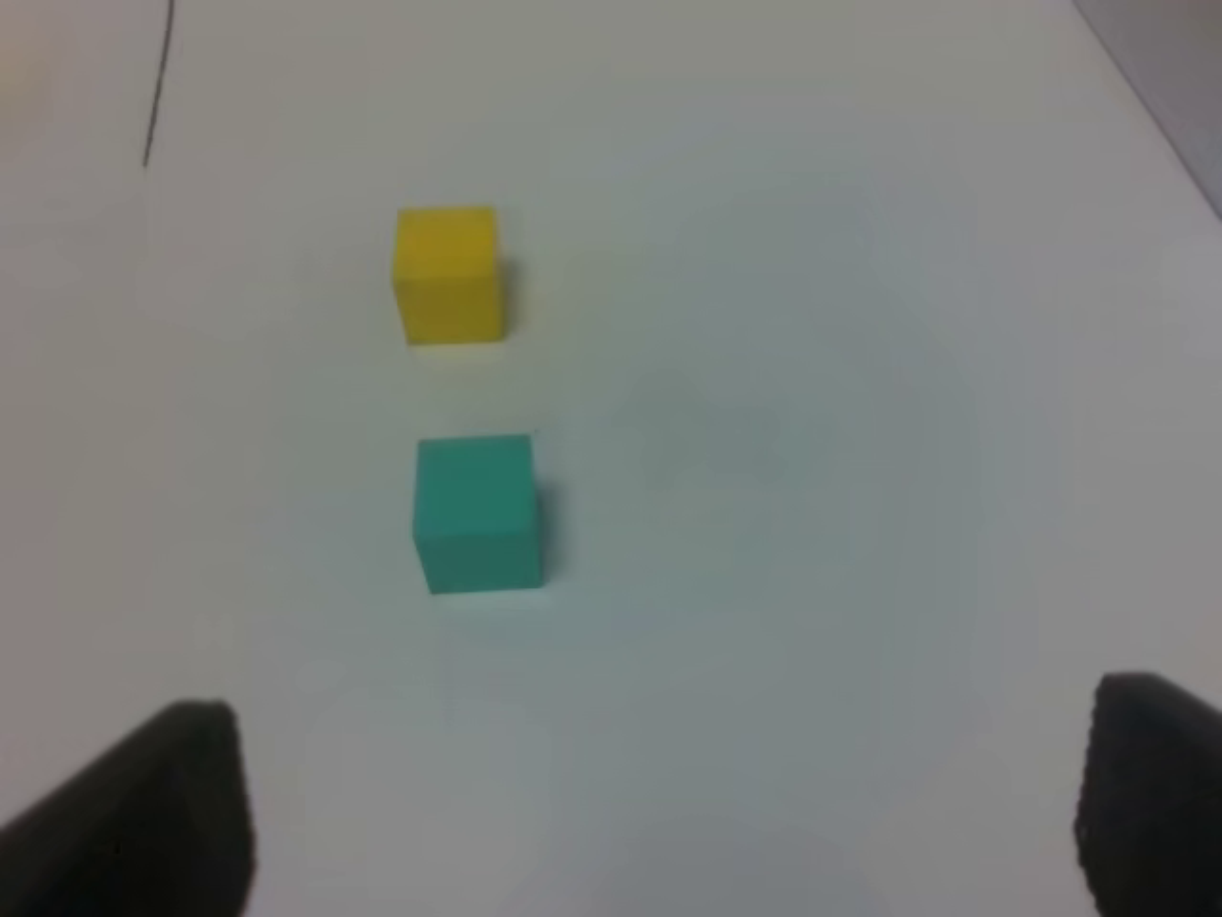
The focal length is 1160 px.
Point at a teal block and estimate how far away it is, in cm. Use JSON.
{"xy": [474, 512], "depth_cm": 37.3}
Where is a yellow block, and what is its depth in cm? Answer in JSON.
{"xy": [453, 277], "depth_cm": 44.9}
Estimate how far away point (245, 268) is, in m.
0.508
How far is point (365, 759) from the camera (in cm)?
36.5
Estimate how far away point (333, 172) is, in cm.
54.9
